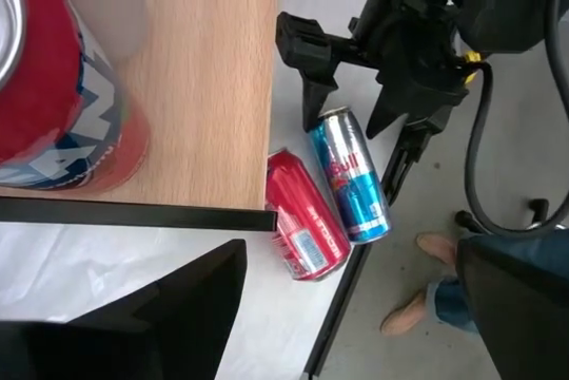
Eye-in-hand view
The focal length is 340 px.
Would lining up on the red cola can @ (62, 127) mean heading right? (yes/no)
No.
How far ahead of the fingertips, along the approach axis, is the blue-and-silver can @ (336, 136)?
Roughly 23 cm ahead of the tips.
